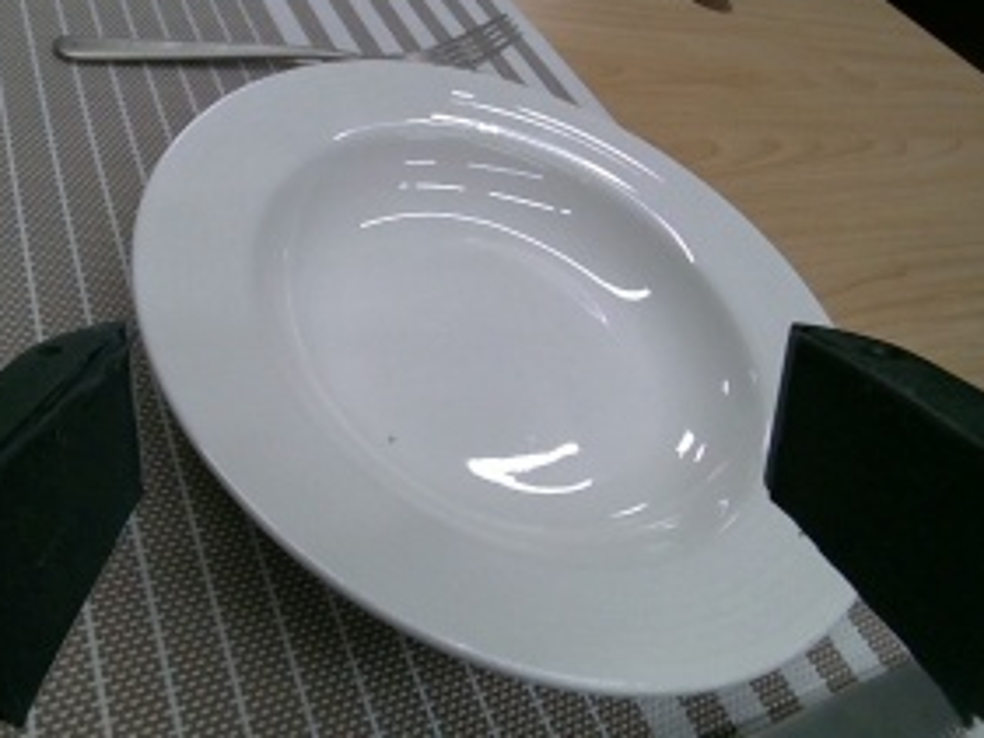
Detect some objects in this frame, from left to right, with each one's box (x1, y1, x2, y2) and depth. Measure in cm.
silver fork: [53, 14, 522, 66], 37.6 cm
white plate: [133, 63, 854, 693], 23.1 cm

